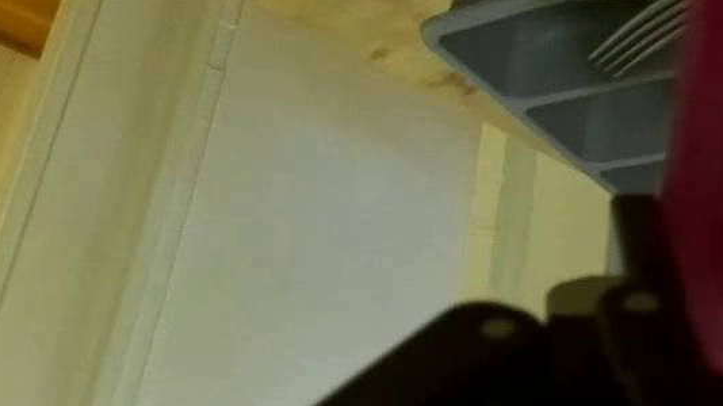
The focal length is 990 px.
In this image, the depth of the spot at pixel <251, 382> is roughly 6.0 feet.
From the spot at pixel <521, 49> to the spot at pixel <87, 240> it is 4.8 feet.
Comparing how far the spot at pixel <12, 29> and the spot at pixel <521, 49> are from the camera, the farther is the spot at pixel <12, 29>.
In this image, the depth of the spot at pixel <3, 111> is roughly 9.0 feet.
